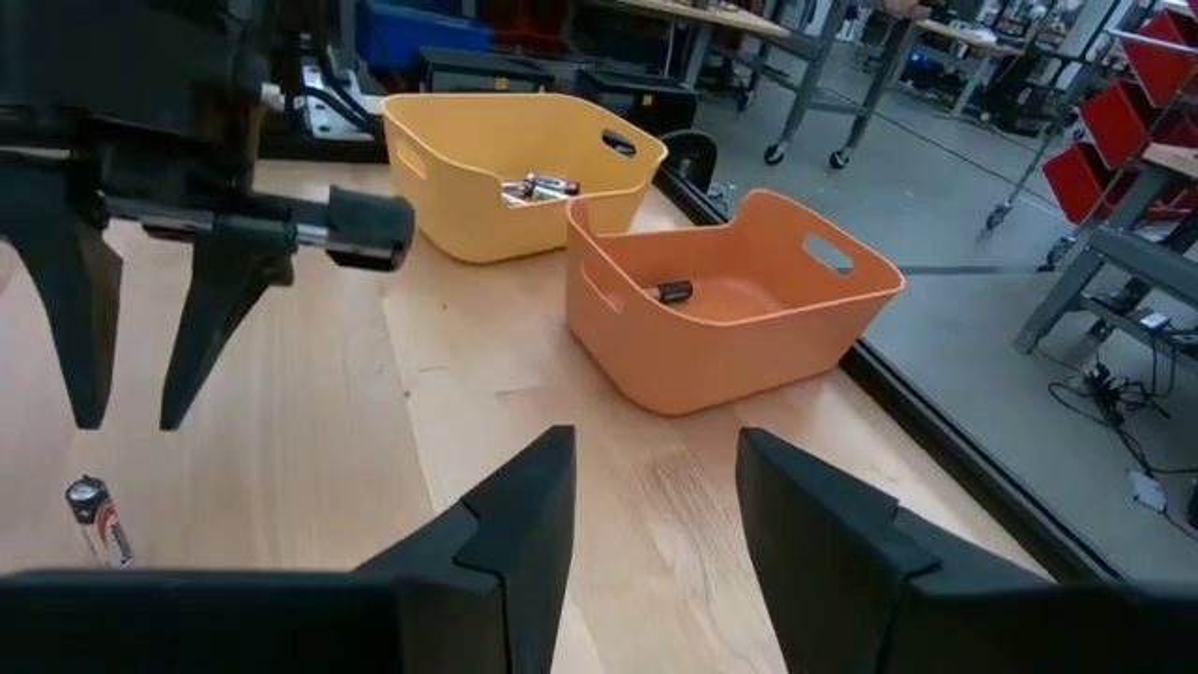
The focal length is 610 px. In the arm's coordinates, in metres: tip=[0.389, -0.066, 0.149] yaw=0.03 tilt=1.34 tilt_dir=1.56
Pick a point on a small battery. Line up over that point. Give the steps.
Small battery: pixel (88, 498)
Where the gripper would land: below the picture
Gap right in the picture ~ -0.163 m
Gap up in the picture ~ 0.054 m
Picture right, in the arm's axes = (cos(yaw), sin(yaw)) = (cos(0.03), sin(0.03)) = (1.000, 0.030)
Picture up, in the arm's axes = (-sin(yaw), cos(yaw)) = (-0.030, 1.000)
Move = gap right * picture right + gap up * picture up = -0.163 * (1.000, 0.030) + 0.054 * (-0.030, 1.000) = (-0.165, 0.049) m
Target = tip + move = (0.389, -0.066) + (-0.165, 0.049) = (0.224, -0.017) m
Length of the move = sqrt((-0.165)**2 + 0.049**2) = 0.172 m
Lined up already (within 0.02 m)? 0.172 >= 0.02, so no
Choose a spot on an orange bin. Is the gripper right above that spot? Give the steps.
Orange bin: pixel (751, 339)
Where the gripper would land: below the picture
Gap right in the picture ~ 0.086 m
Gap up in the picture ~ 0.192 m
Picture right, in the arm's axes = (cos(yaw), sin(yaw)) = (cos(0.03), sin(0.03)) = (1.000, 0.030)
Picture up, in the arm's axes = (-sin(yaw), cos(yaw)) = (-0.030, 1.000)
Move = gap right * picture right + gap up * picture up = 0.086 * (1.000, 0.030) + 0.192 * (-0.030, 1.000) = (0.080, 0.195) m
Target = tip + move = (0.389, -0.066) + (0.080, 0.195) = (0.469, 0.129) m
Length of the move = sqrt(0.080**2 + 0.195**2) = 0.211 m
Lined up (within 0.02 m)? 0.211 >= 0.02, so no
